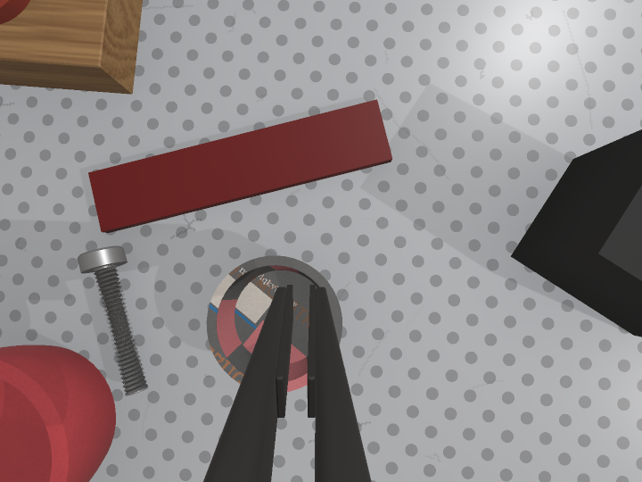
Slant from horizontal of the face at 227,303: 84 deg
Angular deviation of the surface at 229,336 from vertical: 6 deg
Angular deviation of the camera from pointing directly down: 3 deg
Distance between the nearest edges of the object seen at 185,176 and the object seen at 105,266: 7 mm
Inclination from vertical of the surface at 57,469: 90 deg
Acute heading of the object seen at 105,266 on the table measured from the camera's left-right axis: 74 deg
